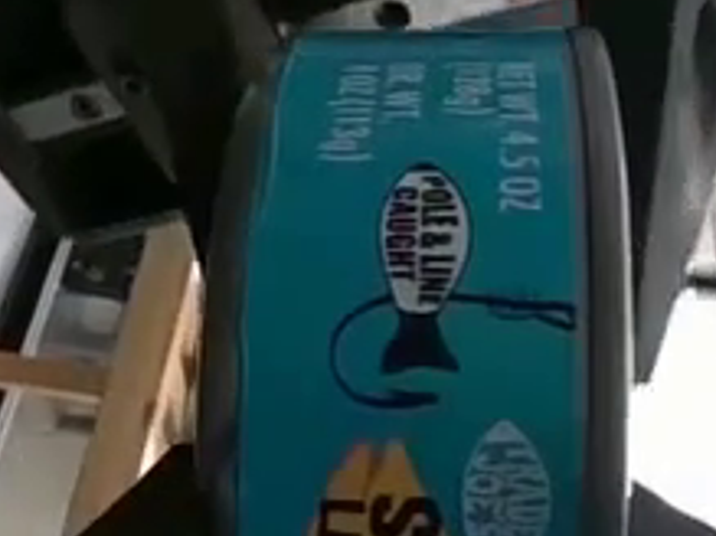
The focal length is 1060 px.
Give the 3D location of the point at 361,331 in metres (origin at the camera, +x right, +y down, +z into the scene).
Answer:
(0.000, 0.005, 0.087)

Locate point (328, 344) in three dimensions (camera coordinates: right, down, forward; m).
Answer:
(-0.003, 0.006, 0.087)

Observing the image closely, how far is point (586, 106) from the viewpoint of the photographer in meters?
0.095

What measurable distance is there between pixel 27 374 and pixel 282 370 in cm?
56.2

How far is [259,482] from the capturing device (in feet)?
0.282

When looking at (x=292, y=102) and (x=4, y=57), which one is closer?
(x=292, y=102)

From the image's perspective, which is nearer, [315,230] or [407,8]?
[315,230]

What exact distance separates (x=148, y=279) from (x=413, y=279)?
0.282 m

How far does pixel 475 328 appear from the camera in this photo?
0.086 meters

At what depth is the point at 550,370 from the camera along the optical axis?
0.085m

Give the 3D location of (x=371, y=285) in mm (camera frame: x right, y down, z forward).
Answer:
(1, 2, 88)

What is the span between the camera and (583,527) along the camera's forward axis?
83 mm

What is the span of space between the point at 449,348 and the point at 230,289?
0.063 feet

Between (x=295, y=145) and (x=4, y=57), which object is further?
(x=4, y=57)

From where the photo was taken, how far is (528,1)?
0.177 meters

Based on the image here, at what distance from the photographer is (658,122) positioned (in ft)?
0.419

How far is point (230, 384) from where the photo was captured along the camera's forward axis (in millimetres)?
88

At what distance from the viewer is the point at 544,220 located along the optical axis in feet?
0.292
